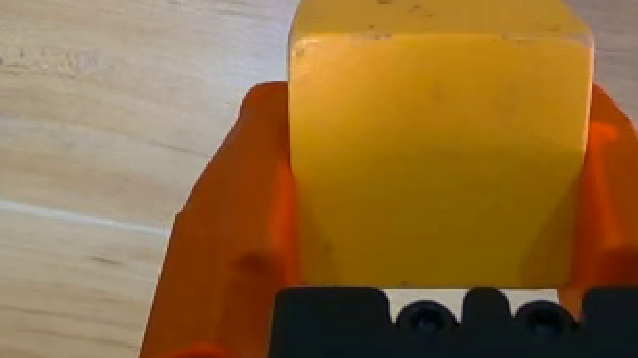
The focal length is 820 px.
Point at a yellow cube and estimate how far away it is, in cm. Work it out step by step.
Pixel: (440, 90)
Edge pixels: (290, 132), (586, 132)
Apparent span = 586 - 290 = 296 px
Actual span ≈ 4.2 cm
Depth = focal length · actual span / apparent span = 820 · 4.2 / 296 = 11.6 cm
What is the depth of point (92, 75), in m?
0.250
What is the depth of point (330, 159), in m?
0.117
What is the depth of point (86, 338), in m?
0.274
